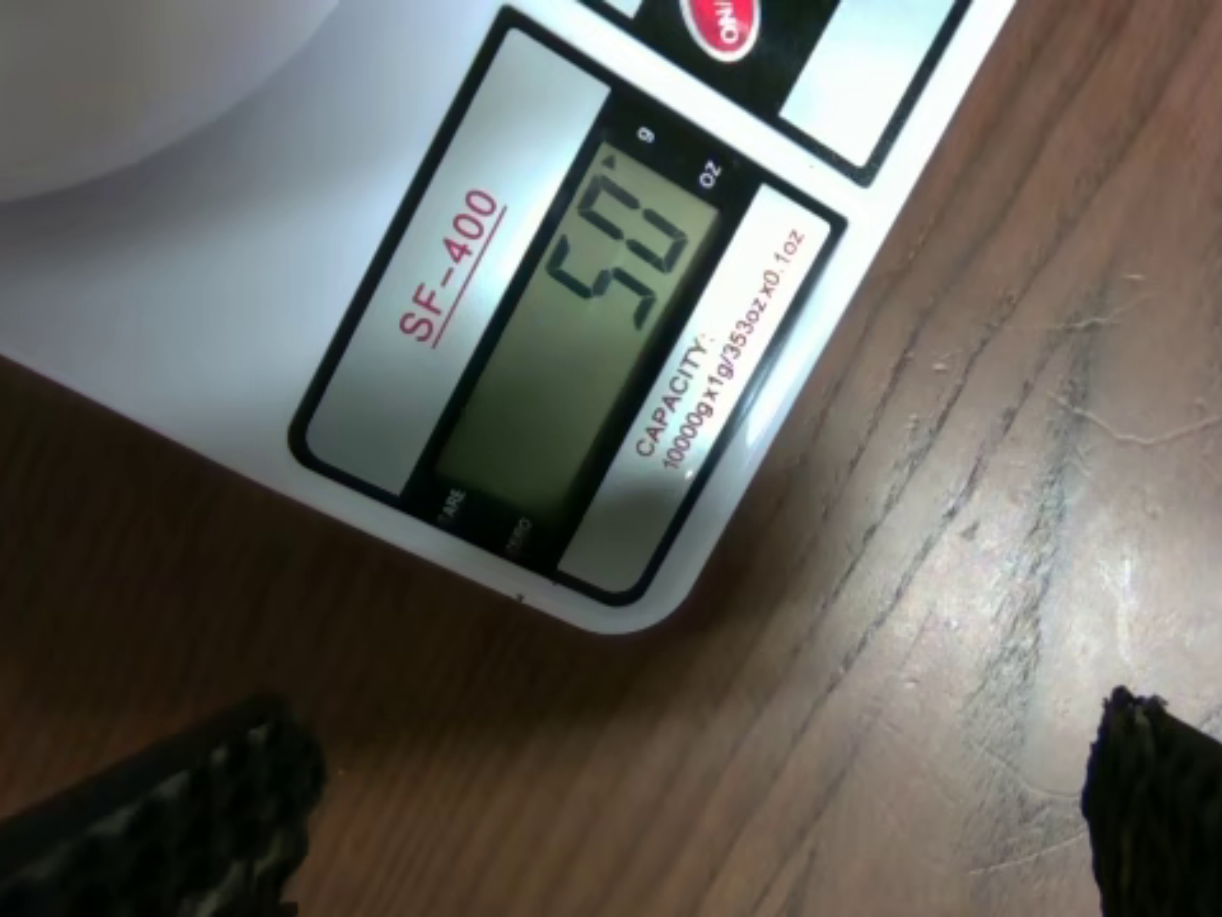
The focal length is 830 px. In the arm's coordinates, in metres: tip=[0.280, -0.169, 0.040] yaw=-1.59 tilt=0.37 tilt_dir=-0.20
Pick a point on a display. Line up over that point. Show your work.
Display: pixel (630, 238)
Going straight down, the gripper lands at: (683, 623)
Offset right in the image ≈ -0.009 m
Offset up in the image ≈ 0.064 m
Image right, in the arm's axes = (cos(yaw), sin(yaw)) = (cos(-1.59), sin(-1.59)) = (-0.019, -1.000)
Image up, in the arm's axes = (-sin(yaw), cos(yaw)) = (1.000, -0.019)
Move = offset right × image right + offset up × image up = -0.009 × (-0.019, -1.000) + 0.064 × (1.000, -0.019) = (0.064, 0.008) m
New position = tip + move = (0.280, -0.169) + (0.064, 0.008) = (0.344, -0.161) m
Length of the move = √(0.064² + 0.008²) = 0.064 m
Lined up to begin with (within 0.02 m)? 0.064 ≥ 0.02, so no
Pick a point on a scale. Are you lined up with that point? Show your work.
Scale: pixel (464, 291)
Going straight down, the gripper lands at: (683, 623)
Offset right in the image ≈ -0.032 m
Offset up in the image ≈ 0.055 m
Image right, in the arm's axes = (cos(yaw), sin(yaw)) = (cos(-1.59), sin(-1.59)) = (-0.019, -1.000)
Image up, in the arm's axes = (-sin(yaw), cos(yaw)) = (1.000, -0.019)
Move = offset right × image right + offset up × image up = -0.032 × (-0.019, -1.000) + 0.055 × (1.000, -0.019) = (0.056, 0.031) m
New position = tip + move = (0.280, -0.169) + (0.056, 0.031) = (0.336, -0.138) m
Length of the move = √(0.056² + 0.031²) = 0.064 m
Lined up (within 0.02 m)? 0.064 ≥ 0.02, so no
